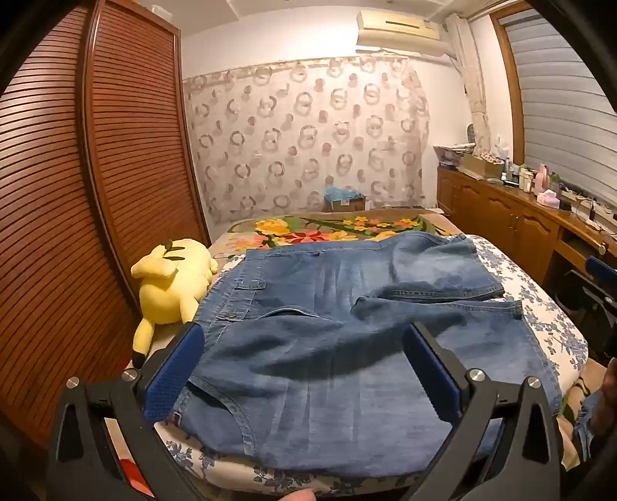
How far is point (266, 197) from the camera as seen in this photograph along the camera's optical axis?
213.0 centimetres

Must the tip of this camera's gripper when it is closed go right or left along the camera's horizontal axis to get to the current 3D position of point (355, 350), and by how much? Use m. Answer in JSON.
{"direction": "right", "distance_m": 0.057}

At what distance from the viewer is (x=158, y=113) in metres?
0.791

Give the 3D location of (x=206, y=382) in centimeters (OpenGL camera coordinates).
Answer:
(-10.3, -13.3, -21.5)

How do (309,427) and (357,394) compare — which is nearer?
(309,427)

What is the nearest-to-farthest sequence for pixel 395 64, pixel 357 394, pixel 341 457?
1. pixel 341 457
2. pixel 357 394
3. pixel 395 64

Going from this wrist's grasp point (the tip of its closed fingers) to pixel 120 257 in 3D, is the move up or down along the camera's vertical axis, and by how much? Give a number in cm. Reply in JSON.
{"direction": "up", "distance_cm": 3.8}

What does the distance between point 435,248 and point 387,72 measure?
2.015 m

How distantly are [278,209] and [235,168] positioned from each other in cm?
56.8

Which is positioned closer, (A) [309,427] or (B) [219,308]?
(A) [309,427]

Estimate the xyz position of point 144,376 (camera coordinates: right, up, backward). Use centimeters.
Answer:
(-5.7, -4.3, -6.4)

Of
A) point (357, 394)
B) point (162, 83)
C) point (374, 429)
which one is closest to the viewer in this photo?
point (374, 429)

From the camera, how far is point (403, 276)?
14.78 inches

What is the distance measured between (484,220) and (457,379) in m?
1.845

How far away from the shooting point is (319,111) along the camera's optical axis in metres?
1.767

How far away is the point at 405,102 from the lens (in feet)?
5.420

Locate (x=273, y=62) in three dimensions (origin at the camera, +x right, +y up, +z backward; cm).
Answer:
(-25.6, 171.0, -154.3)

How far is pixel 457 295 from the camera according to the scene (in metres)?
0.300

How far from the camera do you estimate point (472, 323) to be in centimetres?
25.0

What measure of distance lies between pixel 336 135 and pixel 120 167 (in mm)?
1736

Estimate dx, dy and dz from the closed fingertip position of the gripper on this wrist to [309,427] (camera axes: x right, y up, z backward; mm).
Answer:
(6, -117, -43)

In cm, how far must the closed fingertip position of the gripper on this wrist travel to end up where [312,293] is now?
23.4

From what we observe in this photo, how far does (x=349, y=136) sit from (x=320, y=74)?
63.3cm

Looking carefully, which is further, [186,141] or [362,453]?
[186,141]

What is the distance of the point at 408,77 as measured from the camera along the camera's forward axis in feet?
5.030

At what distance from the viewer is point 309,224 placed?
138.1 centimetres

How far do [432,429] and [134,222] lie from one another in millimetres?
965
